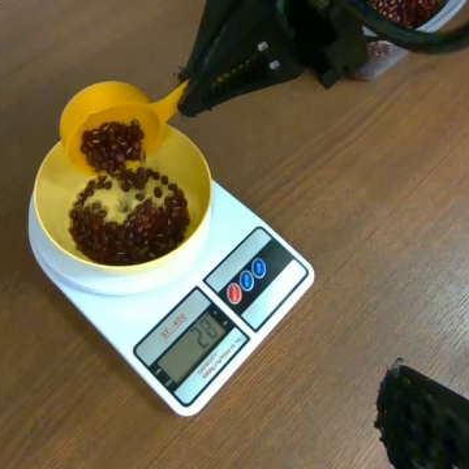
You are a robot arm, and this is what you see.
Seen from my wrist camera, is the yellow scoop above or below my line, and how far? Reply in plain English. Approximately 3.3cm up.
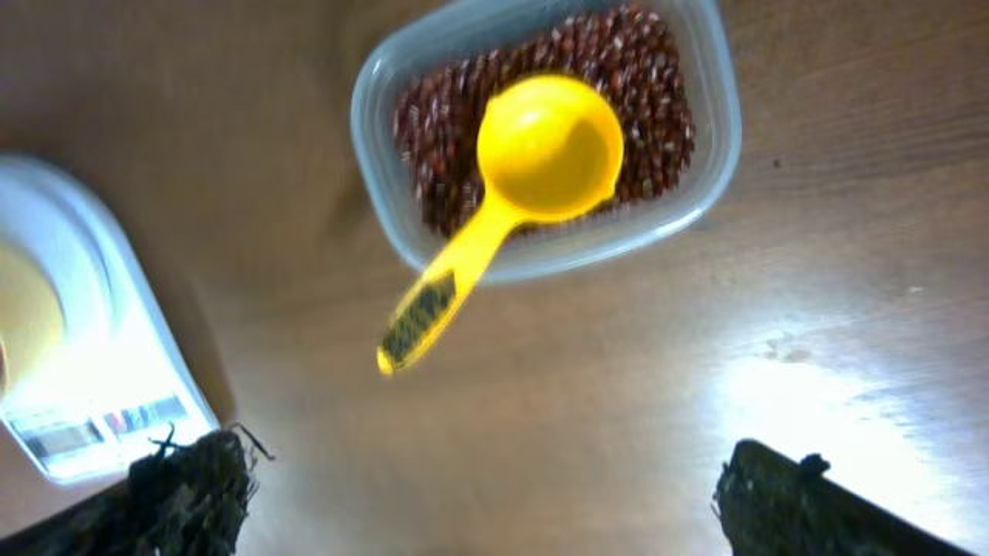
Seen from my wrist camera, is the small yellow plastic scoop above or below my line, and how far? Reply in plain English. Approximately 3.0cm up.
